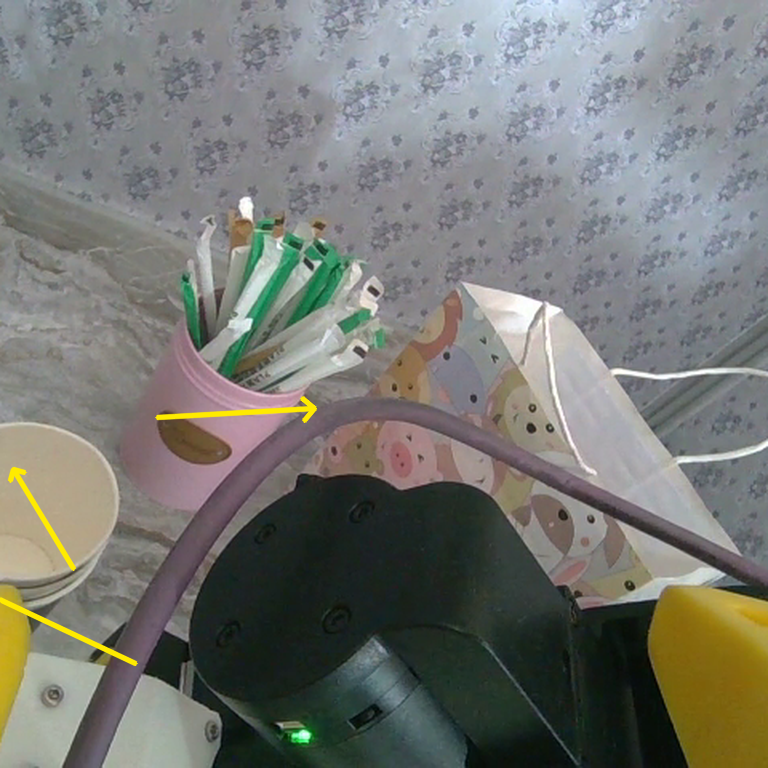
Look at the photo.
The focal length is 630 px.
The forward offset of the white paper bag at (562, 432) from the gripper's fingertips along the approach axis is 236 mm.
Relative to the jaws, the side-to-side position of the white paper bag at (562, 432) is 126 mm right.
